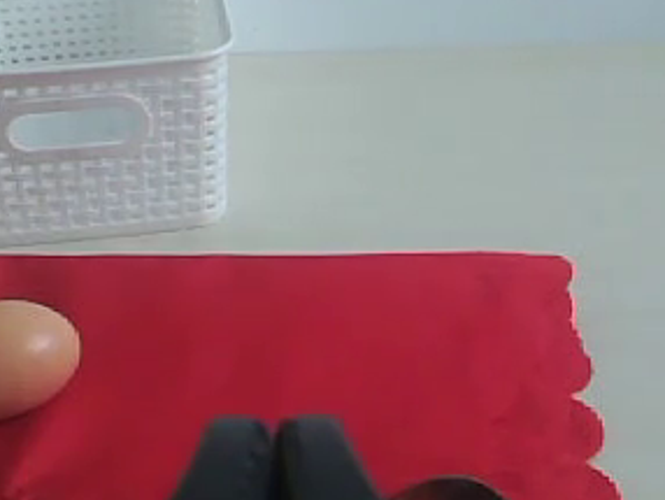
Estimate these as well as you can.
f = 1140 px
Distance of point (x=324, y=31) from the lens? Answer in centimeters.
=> Roughly 69.1 centimeters.
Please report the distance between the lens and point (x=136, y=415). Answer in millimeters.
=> Depth: 410 millimeters.
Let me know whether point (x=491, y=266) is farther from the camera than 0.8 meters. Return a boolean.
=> false
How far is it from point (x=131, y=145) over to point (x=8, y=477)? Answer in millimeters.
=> Looks like 165 millimeters.
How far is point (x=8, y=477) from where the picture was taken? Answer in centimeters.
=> 38.7 centimeters from the camera.
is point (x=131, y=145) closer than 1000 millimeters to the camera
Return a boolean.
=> true
